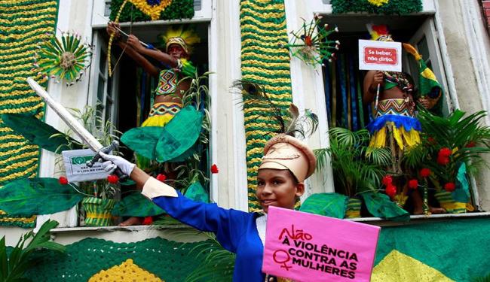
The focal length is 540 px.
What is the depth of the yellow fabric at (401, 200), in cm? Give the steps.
Opposite edges: (405, 193), (397, 205)
True size ≈ 11.2 cm
Size in pixels = sqrt((405 - 397)^2 + (205 - 193)^2) = 14 px
Distance = focal length * true size / size in pixels = 540 * 11.2 / 14 = 432.0 cm
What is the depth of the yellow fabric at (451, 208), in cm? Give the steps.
Opposite edges: (441, 207), (466, 207)
True size ≈ 20.3 cm
Size in pixels = 466 - 441 = 25 px
Distance = focal length * true size / size in pixels = 540 * 20.3 / 25 = 438.5 cm
